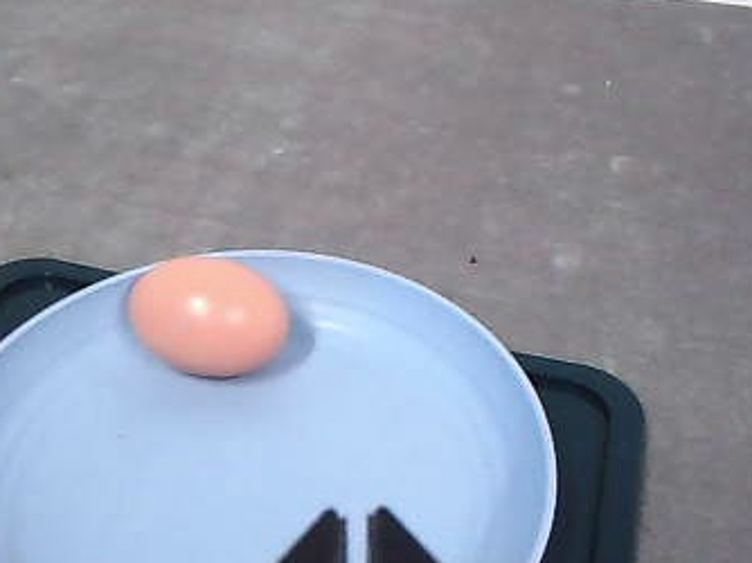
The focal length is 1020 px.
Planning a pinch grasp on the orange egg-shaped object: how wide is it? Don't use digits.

Fifty-six millimetres.

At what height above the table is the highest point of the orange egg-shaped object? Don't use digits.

Forty-nine millimetres.

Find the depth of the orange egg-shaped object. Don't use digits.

Three hundred fifty millimetres.

